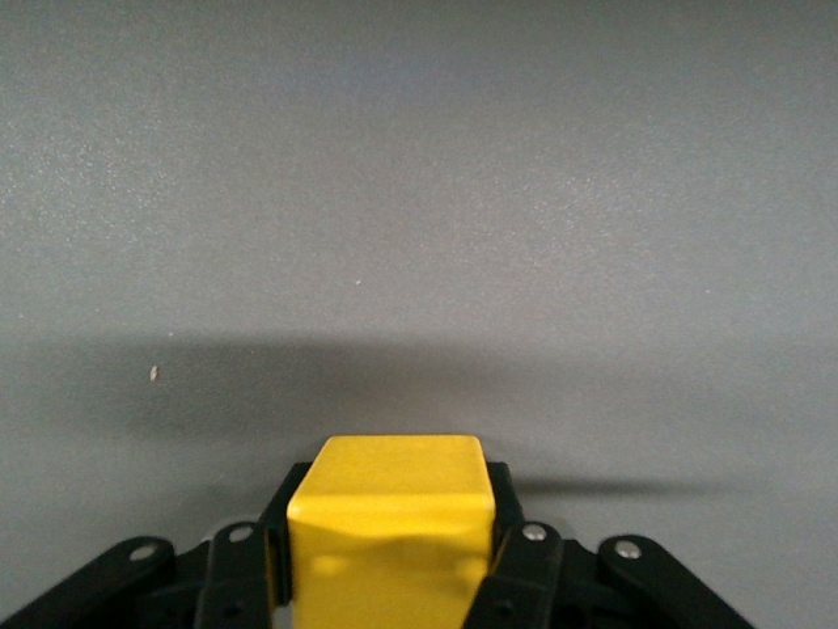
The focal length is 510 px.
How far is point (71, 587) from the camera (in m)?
0.097
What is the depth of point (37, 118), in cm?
15.7
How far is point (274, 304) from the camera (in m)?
0.161
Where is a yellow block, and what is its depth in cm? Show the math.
Pixel: (390, 514)
Opposite edges: (290, 532), (490, 532)
Size in pixels = 490 − 290 = 200 px
Real size ≈ 4.6 cm
Depth = focal length × real size / size in pixels = 510 × 4.6 / 200 = 11.7 cm
